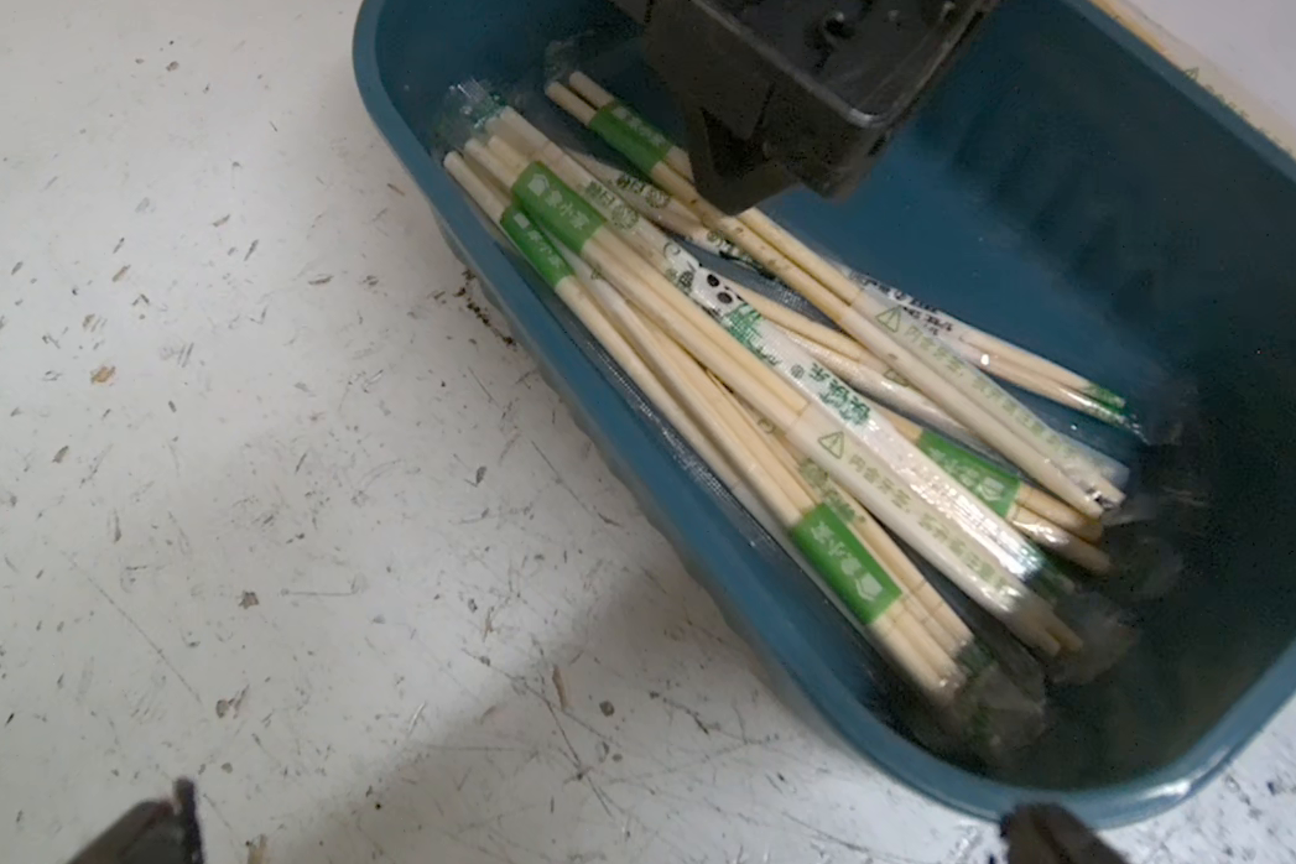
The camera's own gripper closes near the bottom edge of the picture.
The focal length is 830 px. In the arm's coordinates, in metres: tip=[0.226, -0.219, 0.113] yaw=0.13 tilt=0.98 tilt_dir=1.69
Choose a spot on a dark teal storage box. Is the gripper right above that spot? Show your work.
Dark teal storage box: at (1112, 227)
Where the gripper would land: (596, 859)
Gap right in the image: about 0.146 m
Gap up in the image: about 0.145 m
Image right, in the arm's axes = (cos(yaw), sin(yaw)) = (cos(0.13), sin(0.13)) = (0.992, 0.130)
Image up, in the arm's axes = (-sin(yaw), cos(yaw)) = (-0.130, 0.992)
Move = gap right * image right + gap up * image up = 0.146 * (0.992, 0.130) + 0.145 * (-0.130, 0.992) = (0.126, 0.163) m
Target = tip + move = (0.226, -0.219) + (0.126, 0.163) = (0.352, -0.056) m
Length of the move = sqrt(0.126^2 + 0.163^2) = 0.206 m
Lined up (within 0.02 m)? 0.206 >= 0.02, so no
